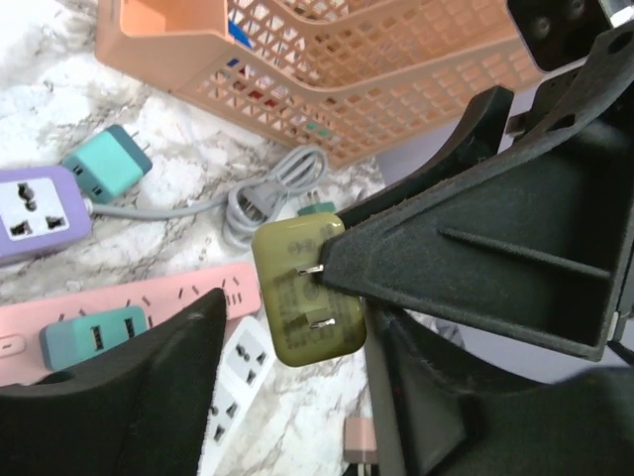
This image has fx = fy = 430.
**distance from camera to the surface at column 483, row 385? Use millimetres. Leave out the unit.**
66

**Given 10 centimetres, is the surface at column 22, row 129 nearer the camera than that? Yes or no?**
No

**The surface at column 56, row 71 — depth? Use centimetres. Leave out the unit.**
31.3

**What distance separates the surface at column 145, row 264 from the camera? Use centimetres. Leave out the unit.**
32.9

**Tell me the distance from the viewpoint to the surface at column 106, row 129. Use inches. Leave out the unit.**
12.0

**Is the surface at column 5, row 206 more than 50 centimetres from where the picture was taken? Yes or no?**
No

